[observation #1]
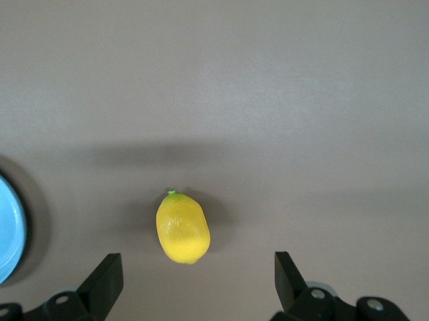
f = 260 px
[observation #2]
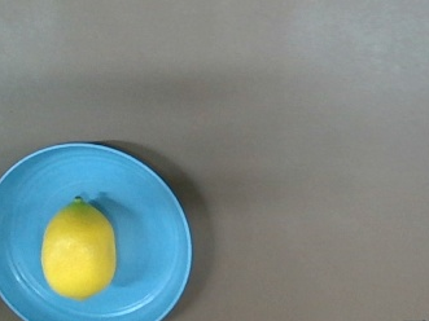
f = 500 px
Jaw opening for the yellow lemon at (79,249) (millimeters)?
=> 60
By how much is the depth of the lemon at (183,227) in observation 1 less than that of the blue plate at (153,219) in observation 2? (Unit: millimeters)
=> 184
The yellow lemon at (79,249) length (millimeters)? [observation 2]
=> 91
